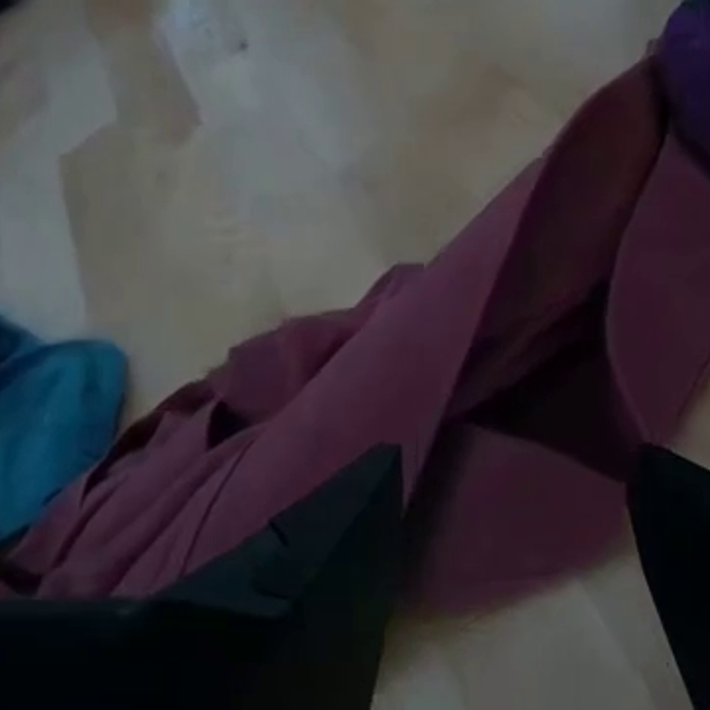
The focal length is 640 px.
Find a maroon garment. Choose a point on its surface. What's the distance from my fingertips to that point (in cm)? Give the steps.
Where the fingertips would meet: at (514, 467), depth ~ 10.9 cm
Maroon garment: at (519, 357), depth ~ 16.9 cm
Forward = object depth - fingertip depth = 16.9 - 10.9 = 6.0 cm
Right of the fingertips ~ 0.7 cm
Down from the fingertips ~ -1.9 cm
Straight-line distance = sqrt(forward**2 + right**2 + down**2) = sqrt(6.0**2 + 0.7**2 + (-1.9)**2) = 6.3 cm
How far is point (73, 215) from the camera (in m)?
0.340
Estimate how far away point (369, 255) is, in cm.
25.6
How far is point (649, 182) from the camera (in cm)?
17.2
